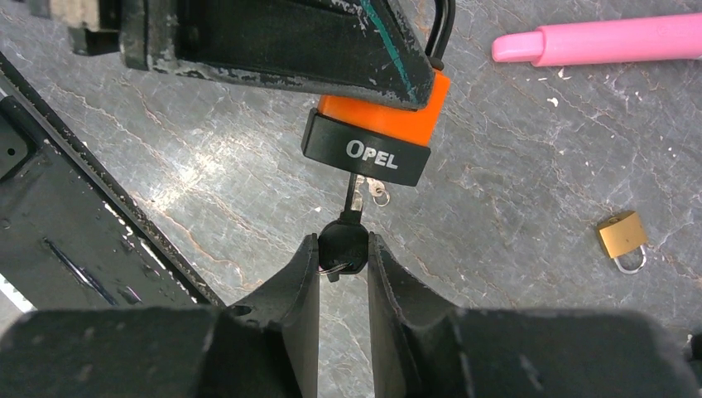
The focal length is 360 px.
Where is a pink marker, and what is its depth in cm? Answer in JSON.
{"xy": [604, 39], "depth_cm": 28.4}
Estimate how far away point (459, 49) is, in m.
0.312
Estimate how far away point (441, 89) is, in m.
0.126
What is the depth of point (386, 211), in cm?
32.6
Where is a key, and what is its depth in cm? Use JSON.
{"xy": [343, 238], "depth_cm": 13.5}
